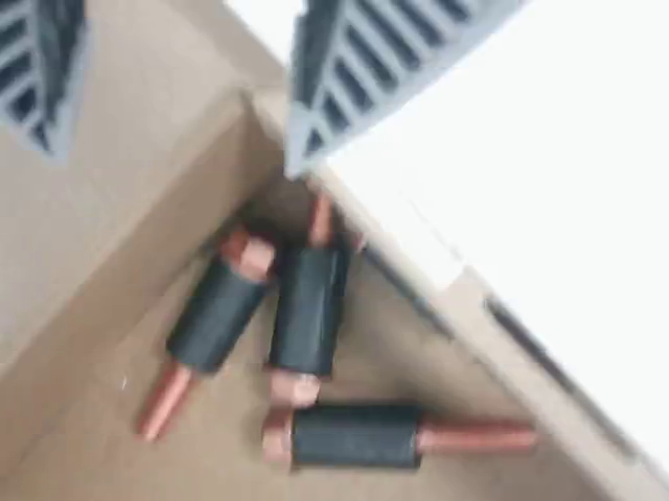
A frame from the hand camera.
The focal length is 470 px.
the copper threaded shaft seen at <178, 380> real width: 1.1cm
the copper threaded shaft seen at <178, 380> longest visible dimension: 3.4cm
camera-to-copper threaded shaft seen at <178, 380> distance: 20.3cm
